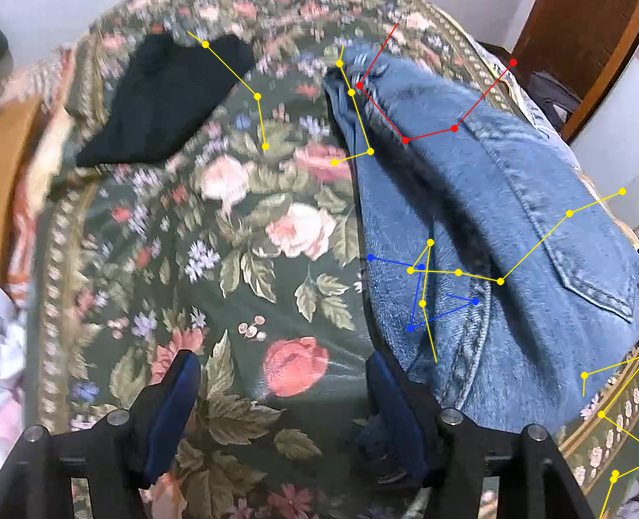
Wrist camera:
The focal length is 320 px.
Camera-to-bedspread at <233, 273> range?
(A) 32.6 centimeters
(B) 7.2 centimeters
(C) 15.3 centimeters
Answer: (C) 15.3 centimeters
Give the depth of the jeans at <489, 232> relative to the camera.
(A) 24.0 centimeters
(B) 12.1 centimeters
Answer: (B) 12.1 centimeters
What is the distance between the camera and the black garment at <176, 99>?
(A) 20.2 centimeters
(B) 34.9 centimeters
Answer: (B) 34.9 centimeters
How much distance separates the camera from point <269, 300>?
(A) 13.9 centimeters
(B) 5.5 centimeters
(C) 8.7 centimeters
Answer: (A) 13.9 centimeters
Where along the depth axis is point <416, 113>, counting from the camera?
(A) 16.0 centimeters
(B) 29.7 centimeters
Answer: (A) 16.0 centimeters
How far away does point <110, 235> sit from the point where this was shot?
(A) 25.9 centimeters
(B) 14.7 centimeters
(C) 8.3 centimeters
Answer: (A) 25.9 centimeters
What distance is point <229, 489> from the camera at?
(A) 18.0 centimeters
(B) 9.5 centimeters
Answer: (B) 9.5 centimeters
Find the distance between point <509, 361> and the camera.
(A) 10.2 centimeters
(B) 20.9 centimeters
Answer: (A) 10.2 centimeters
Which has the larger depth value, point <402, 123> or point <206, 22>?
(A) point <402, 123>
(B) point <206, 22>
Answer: (B) point <206, 22>
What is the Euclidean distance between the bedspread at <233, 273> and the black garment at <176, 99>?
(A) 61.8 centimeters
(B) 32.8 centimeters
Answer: (B) 32.8 centimeters
